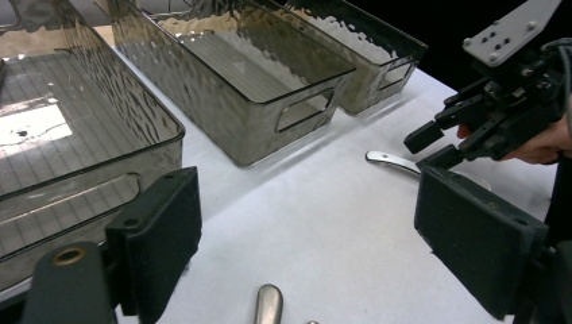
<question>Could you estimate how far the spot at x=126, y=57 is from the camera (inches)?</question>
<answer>14.1 inches.</answer>
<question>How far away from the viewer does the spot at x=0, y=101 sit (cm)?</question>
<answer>26.4 centimeters.</answer>
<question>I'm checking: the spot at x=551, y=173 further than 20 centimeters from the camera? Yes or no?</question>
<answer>Yes.</answer>
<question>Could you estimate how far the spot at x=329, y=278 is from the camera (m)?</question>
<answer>0.226 meters.</answer>
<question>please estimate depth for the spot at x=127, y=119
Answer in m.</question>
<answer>0.271 meters.</answer>
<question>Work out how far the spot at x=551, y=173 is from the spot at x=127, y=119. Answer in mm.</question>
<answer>549 millimeters.</answer>
